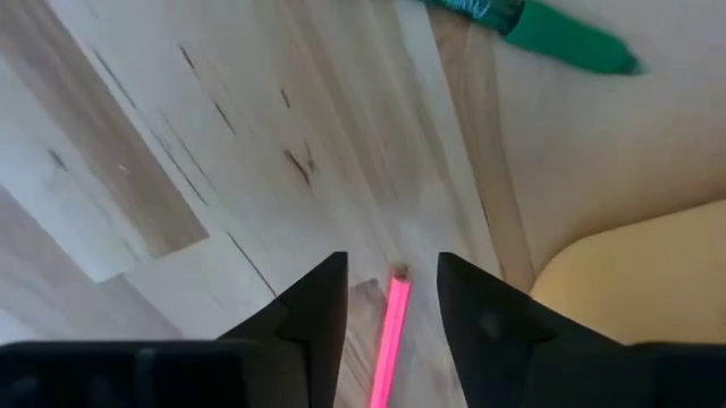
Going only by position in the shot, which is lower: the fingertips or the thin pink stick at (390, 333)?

the thin pink stick at (390, 333)

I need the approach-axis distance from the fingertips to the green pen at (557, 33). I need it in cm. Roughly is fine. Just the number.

2

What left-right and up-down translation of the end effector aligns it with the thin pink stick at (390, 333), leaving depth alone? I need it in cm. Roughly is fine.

0 left, 4 down

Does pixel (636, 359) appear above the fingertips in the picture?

no

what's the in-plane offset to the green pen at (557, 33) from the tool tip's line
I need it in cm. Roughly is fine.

5 right, 7 up

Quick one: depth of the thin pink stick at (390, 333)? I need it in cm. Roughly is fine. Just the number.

15

